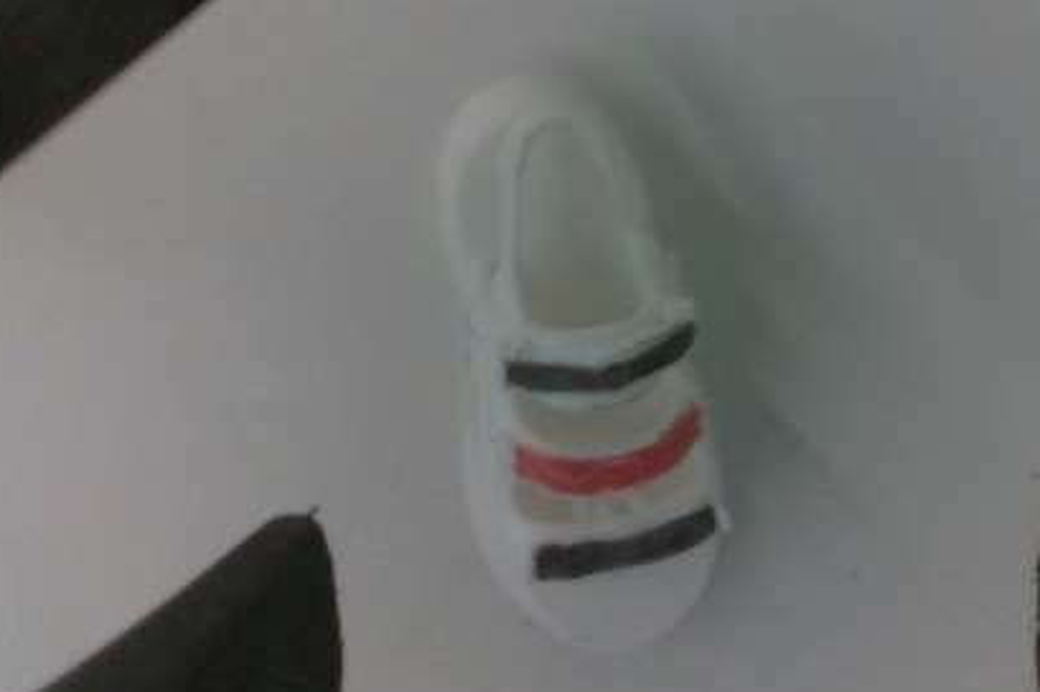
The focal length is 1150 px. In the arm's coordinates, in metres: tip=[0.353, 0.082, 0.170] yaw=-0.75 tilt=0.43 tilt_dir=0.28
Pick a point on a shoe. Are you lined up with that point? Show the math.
Shoe: at (583, 405)
Spot straight below the gripper: (537, 420)
Error right in the picture ≈ 0.011 m
Error up in the picture ≈ 0.002 m
Picture right, in the arm's axes = (cos(yaw), sin(yaw)) = (cos(-0.75), sin(-0.75)) = (0.732, -0.682)
Picture up, in the arm's axes = (-sin(yaw), cos(yaw)) = (0.682, 0.732)
Move = error right * picture right + error up * picture up = 0.011 * (0.732, -0.682) + 0.002 * (0.682, 0.732) = (0.009, -0.006) m
Target = tip + move = (0.353, 0.082) + (0.009, -0.006) = (0.362, 0.076) m
Length of the move = sqrt(0.009^2 + (-0.006)^2) = 0.011 m
Lined up (within 0.02 m)? 0.011 < 0.02, so yes
